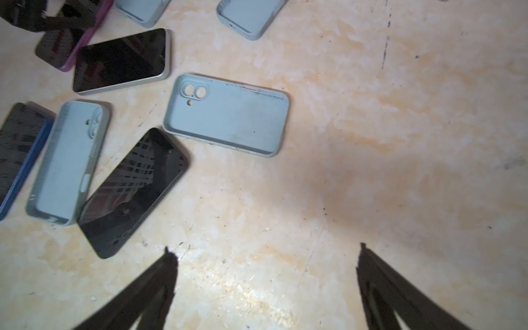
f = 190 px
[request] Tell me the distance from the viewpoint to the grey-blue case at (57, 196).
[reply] 23.9 centimeters.
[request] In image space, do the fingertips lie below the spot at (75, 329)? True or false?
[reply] False.
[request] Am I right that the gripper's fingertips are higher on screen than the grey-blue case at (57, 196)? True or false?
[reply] False.
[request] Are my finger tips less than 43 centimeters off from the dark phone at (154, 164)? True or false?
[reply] True.
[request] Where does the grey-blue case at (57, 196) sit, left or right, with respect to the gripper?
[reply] Left.
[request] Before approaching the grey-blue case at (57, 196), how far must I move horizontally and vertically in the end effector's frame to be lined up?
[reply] 27.0 centimeters left / 5.9 centimeters down.
